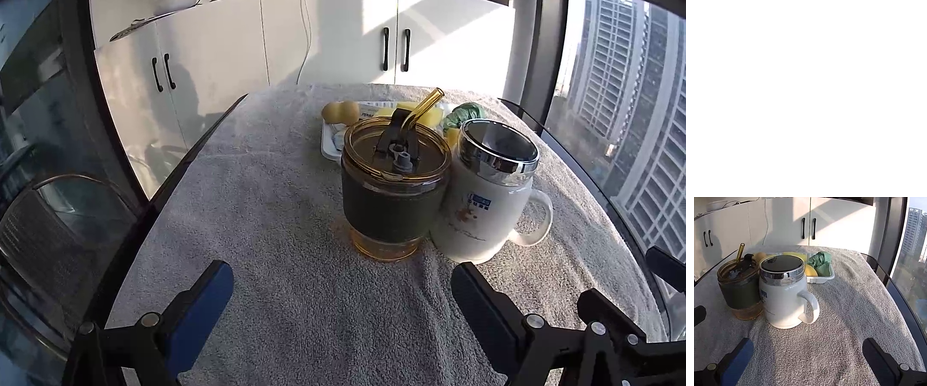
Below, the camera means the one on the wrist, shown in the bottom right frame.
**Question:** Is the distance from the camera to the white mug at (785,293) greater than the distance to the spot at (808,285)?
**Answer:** no

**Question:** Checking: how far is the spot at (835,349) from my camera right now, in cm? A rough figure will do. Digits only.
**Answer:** 21

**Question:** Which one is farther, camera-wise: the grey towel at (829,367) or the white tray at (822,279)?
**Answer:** white tray

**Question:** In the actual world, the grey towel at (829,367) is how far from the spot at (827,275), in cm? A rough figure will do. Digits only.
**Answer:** 26

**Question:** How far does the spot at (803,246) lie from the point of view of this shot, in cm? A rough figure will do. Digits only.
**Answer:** 67

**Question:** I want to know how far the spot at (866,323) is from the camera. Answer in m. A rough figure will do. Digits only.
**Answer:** 0.27

